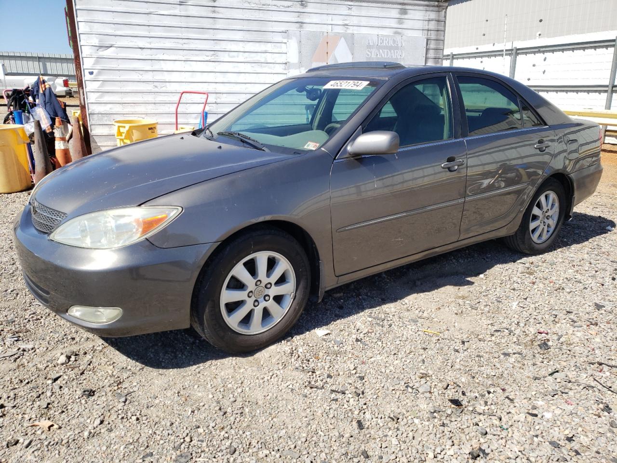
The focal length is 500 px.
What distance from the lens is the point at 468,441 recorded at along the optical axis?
237 cm

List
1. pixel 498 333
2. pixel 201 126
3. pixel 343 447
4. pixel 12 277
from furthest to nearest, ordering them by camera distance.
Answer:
pixel 201 126, pixel 12 277, pixel 498 333, pixel 343 447

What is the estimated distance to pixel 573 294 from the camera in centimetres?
388

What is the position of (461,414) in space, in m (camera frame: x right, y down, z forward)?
(0.78, 0.93, 2.55)

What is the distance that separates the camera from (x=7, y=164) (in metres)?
7.03

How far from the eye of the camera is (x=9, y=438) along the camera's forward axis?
7.63 ft

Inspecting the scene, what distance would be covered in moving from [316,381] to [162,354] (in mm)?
966

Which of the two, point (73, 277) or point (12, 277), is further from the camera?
point (12, 277)

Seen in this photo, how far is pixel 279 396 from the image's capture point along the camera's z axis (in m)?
2.68

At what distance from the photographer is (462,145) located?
12.4 ft

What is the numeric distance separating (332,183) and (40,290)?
5.90ft

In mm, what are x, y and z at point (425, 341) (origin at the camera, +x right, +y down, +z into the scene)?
(754, 708, 3223)

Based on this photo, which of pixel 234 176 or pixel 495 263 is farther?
pixel 495 263

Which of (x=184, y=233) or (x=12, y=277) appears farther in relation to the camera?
(x=12, y=277)

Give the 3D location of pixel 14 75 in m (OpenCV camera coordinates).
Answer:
(-17.17, -9.07, 29.25)

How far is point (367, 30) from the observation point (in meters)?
9.70

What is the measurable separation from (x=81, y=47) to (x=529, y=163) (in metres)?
6.97

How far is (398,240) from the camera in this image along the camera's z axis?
11.7 feet

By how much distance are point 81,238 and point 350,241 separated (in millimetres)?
1612

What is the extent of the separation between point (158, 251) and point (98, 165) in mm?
1082

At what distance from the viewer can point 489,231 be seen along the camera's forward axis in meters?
4.21

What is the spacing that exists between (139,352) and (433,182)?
90.2 inches

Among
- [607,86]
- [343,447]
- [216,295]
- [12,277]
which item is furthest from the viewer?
[607,86]
